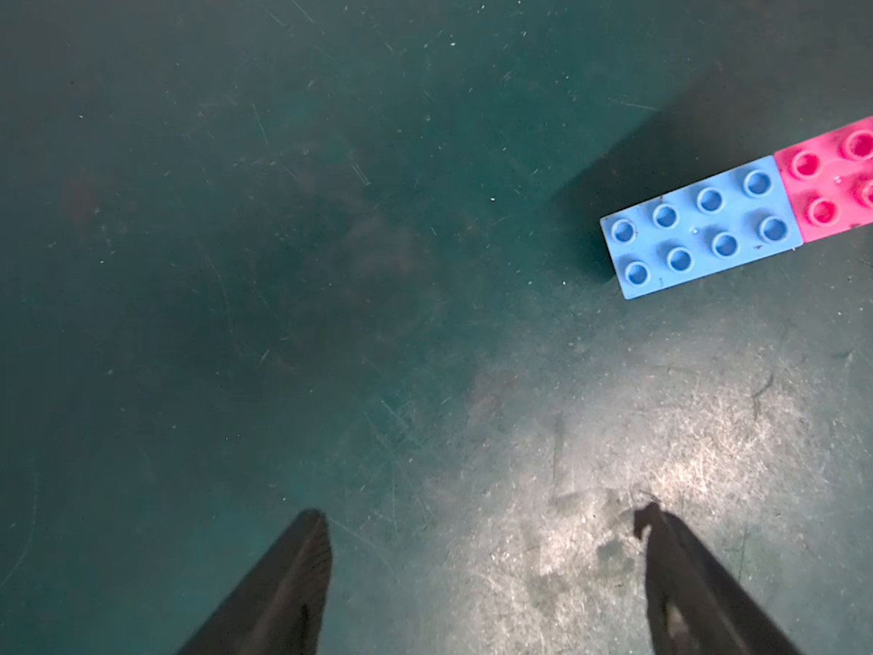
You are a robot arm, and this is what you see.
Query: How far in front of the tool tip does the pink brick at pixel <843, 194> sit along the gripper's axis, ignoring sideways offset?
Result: Roughly 9.5 centimeters ahead of the tips.
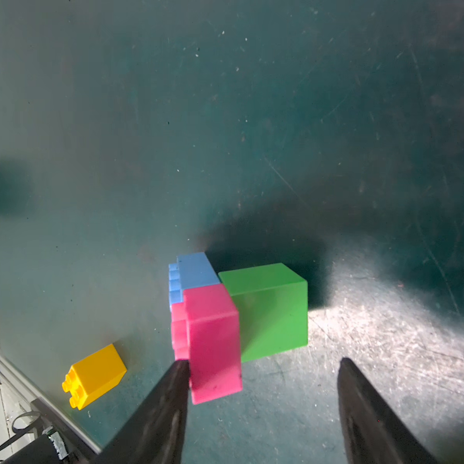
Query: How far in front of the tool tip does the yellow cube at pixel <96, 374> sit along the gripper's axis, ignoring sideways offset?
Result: Roughly 10.4 centimeters ahead of the tips.
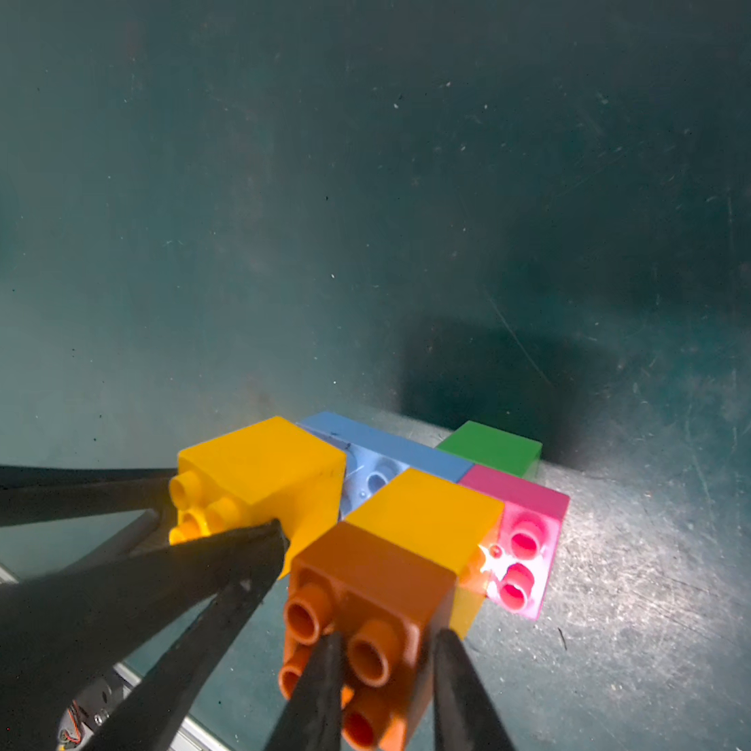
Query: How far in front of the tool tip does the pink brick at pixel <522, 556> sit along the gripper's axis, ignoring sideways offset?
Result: Roughly 3.2 centimeters ahead of the tips.
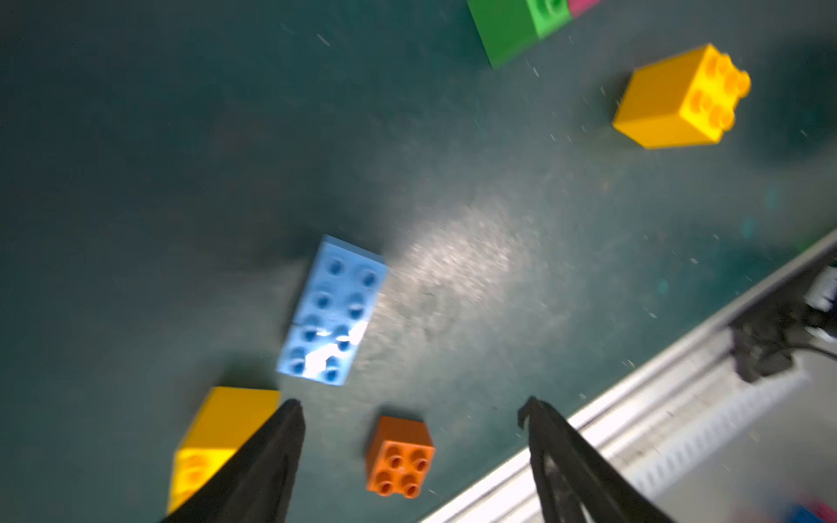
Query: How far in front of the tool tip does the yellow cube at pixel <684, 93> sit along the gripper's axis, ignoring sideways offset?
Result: Roughly 9.4 centimeters ahead of the tips.
